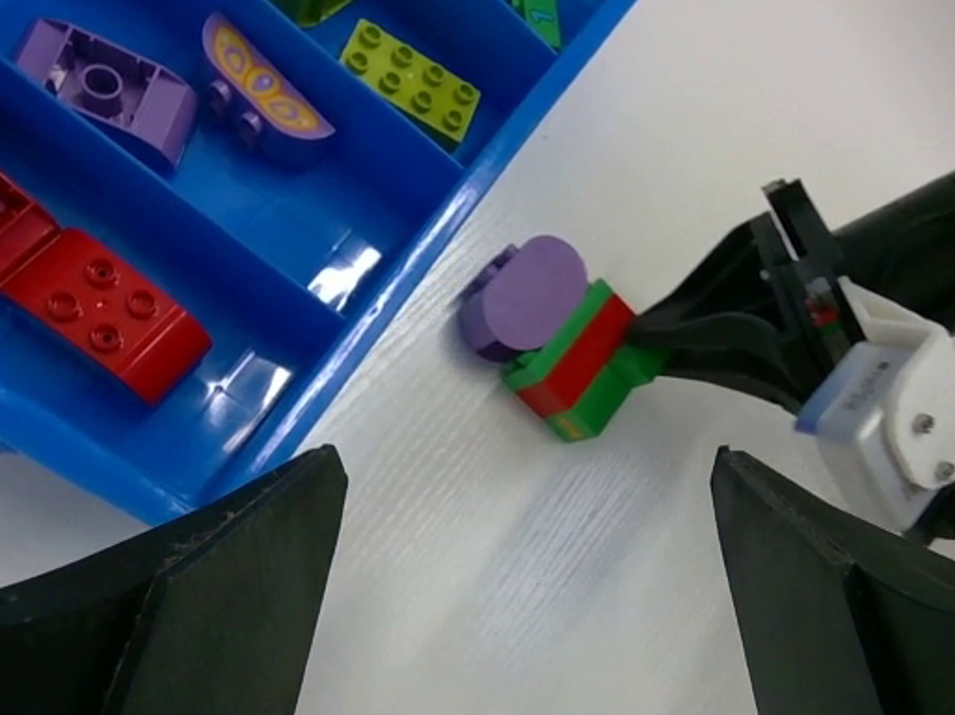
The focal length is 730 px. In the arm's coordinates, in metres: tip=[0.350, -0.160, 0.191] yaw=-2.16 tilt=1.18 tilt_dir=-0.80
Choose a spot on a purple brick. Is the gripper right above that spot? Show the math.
Purple brick: at (105, 86)
Spot straight below the gripper: (348, 520)
Error right in the image ≈ -0.107 m
Error up in the image ≈ 0.158 m
Image right, in the arm's axes = (cos(yaw), sin(yaw)) = (cos(-2.16), sin(-2.16)) = (-0.556, -0.831)
Image up, in the arm's axes = (-sin(yaw), cos(yaw)) = (0.831, -0.556)
Move = error right · image right + error up · image up = -0.107 · (-0.556, -0.831) + 0.158 · (0.831, -0.556) = (0.191, 0.001) m
Target = tip + move = (0.350, -0.160) + (0.191, 0.001) = (0.541, -0.159) m
Length of the move = √(0.191² + 0.001²) = 0.191 m
Lined up (within 0.02 m)? 0.191 ≥ 0.02, so no
